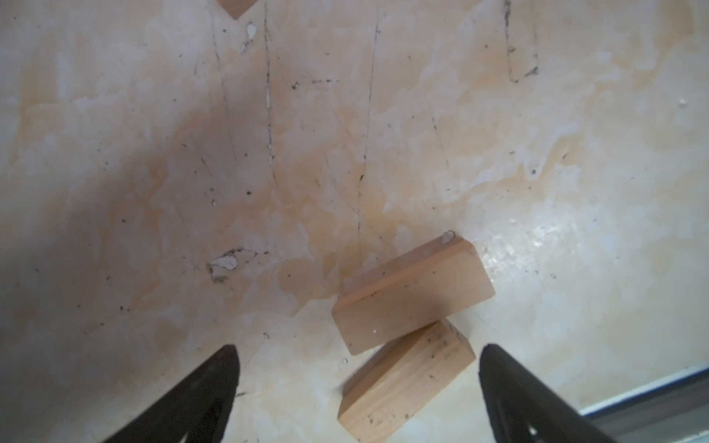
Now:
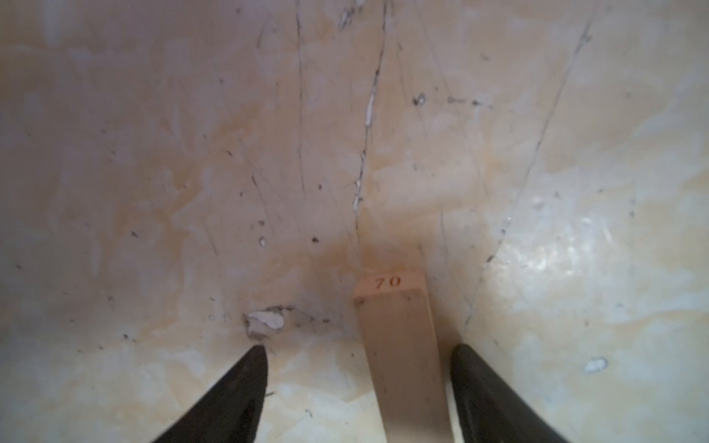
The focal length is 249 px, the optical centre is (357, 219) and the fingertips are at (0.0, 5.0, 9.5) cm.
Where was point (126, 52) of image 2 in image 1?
[112, 94]
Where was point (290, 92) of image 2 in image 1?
[218, 97]
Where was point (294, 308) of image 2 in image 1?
[242, 248]
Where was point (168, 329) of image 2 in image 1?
[153, 293]
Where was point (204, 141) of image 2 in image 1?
[167, 141]
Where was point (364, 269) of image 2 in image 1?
[284, 206]
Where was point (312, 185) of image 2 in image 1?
[241, 154]
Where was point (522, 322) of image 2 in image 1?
[393, 217]
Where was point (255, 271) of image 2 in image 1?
[212, 226]
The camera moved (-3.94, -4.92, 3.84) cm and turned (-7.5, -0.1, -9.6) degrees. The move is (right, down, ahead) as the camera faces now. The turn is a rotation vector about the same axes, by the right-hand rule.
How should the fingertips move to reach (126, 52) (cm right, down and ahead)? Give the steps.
Same point in image 1: (112, 94)
Lens distortion: small
Corrected for the turn = (112, 94) rotated by (7.5, 0.1, 9.6) degrees = (120, 6)
Disparity in y = 6 − 52 = -46 px
Pixels from centre = 6 − 219 = -213 px
Depth = (focal length × move down − pixels from centre × move ahead) / disparity = (249 × (-4.92) − (-213) × 3.84) / (-46) = (-1225.08 − (-817.92)) / (-46) = -407.16 / (-46) = 8.9 cm
Right of the camera ≈ -8.2 cm
Down from the camera ≈ -5.6 cm
From the fingertips = (right, down, depth) − fingertips = (-8.2, -5.6, 8.9) − (0.0, 5.0, 9.5) = (-8.2, -10.6, -0.6) cm
Between the fingers? no
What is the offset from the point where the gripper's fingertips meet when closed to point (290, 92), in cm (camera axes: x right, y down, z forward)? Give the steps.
Same point in image 1: (218, 97)
Lens distortion: small
Corrected for the turn = (218, 97) rotated by (7.5, 0.1, 9.6) degrees = (234, 30)
Disparity in y = 30 − 92 = -62 px
Pixels from centre = 30 − 219 = -189 px
Depth = (focal length × move down − pixels from centre × move ahead) / disparity = (249 × (-4.92) − (-189) × 3.84) / (-62) = (-1225.08 − (-725.76)) / (-62) = -499.32 / (-62) = 8.1 cm
Right of the camera ≈ -2.2 cm
Down from the camera ≈ -3.9 cm
From the fingertips = (right, down, depth) − fingertips = (-2.2, -3.9, 8.1) − (0.0, 5.0, 9.5) = (-2.2, -8.9, -1.4) cm
Between the fingers? no
